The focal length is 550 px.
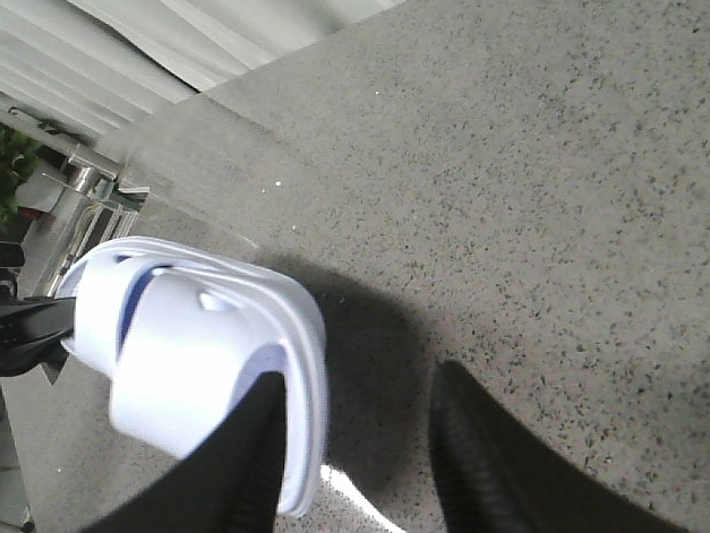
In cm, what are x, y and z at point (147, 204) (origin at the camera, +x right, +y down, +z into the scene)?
(-33.2, -10.0, 89.4)

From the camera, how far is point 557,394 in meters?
0.241

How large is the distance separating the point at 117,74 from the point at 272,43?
20.23 inches

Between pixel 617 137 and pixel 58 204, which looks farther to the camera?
pixel 58 204

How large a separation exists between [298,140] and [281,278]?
266mm

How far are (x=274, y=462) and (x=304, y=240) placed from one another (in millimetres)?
369

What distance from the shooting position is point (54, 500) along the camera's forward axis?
0.649 metres

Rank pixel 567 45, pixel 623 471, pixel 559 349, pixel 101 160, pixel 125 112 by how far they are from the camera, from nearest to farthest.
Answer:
pixel 623 471
pixel 559 349
pixel 567 45
pixel 101 160
pixel 125 112

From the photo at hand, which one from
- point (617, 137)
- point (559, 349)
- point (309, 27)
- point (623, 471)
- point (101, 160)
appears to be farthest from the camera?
point (101, 160)

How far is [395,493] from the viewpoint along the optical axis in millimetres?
284

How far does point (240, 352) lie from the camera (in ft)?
0.937

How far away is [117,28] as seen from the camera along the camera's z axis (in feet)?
2.720

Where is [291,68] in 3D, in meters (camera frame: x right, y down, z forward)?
(-0.075, -0.235, 0.656)

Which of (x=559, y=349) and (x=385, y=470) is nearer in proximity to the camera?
(x=559, y=349)

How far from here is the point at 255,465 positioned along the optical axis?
86 millimetres

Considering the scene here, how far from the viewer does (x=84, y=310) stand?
38.2 centimetres

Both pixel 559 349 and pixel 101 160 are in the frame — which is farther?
pixel 101 160

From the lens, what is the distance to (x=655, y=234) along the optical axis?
0.780 ft

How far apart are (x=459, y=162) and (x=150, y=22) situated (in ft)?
1.887

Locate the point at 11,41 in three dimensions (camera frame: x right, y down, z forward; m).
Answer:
(-0.664, -0.436, 1.079)

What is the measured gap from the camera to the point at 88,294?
0.383 meters

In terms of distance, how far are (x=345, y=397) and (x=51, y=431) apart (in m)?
0.606

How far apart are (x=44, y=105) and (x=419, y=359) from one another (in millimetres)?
1526
